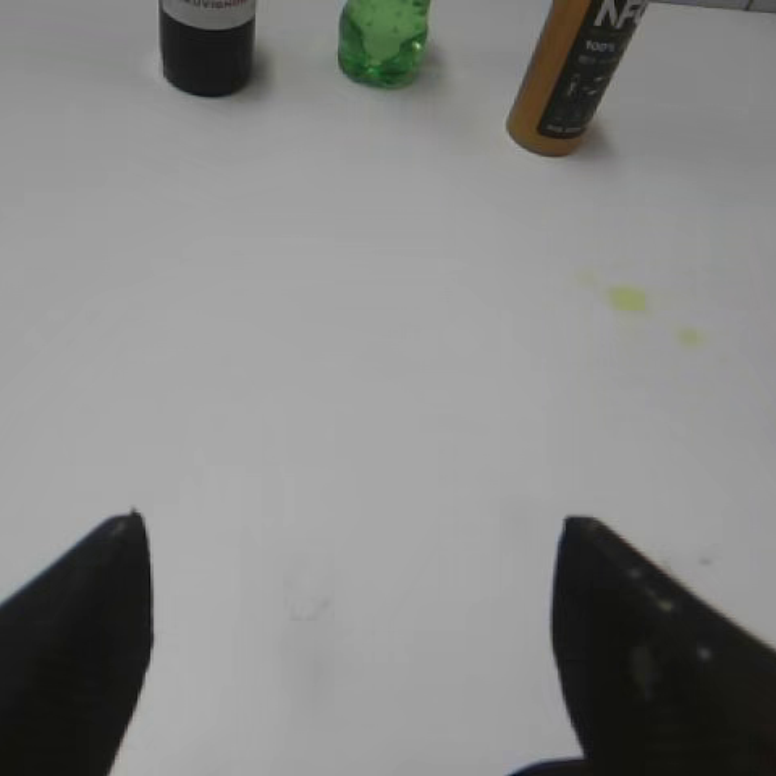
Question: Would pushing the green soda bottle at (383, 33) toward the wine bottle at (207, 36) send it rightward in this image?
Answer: no

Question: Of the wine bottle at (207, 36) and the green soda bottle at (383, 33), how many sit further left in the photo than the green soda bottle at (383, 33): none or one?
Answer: one

